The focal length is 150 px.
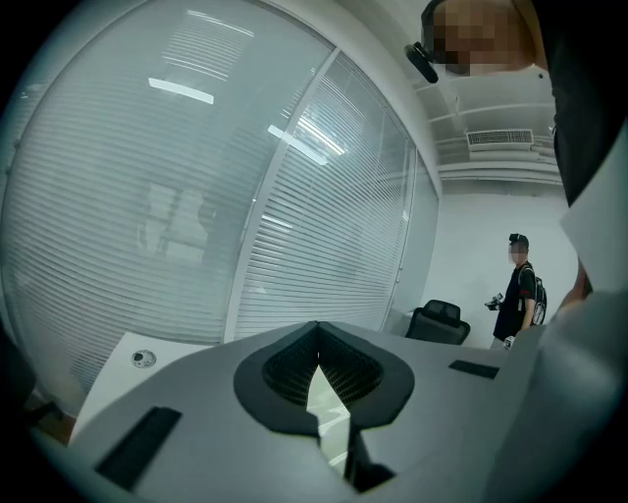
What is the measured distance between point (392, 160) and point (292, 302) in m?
1.041

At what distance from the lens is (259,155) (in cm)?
39.5

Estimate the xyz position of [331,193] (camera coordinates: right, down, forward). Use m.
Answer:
(0.066, -0.238, 0.574)

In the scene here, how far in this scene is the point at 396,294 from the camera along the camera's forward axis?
1.073m

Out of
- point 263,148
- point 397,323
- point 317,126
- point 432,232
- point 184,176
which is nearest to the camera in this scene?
point 184,176

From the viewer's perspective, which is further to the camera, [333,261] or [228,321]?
[333,261]

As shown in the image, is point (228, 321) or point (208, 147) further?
point (228, 321)

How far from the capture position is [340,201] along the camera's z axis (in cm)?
60.8

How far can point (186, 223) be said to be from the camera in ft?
1.027

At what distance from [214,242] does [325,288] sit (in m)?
0.457

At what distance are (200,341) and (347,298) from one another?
0.649 m

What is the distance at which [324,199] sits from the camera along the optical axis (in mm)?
561

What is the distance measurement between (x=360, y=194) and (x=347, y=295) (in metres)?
0.508

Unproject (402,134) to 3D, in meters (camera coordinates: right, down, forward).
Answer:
(0.707, -0.948, 0.901)

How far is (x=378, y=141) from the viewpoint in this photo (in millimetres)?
719

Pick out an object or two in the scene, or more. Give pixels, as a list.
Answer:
- person (517, 291)

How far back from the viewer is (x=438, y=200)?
5.256 feet

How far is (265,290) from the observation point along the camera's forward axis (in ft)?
1.564
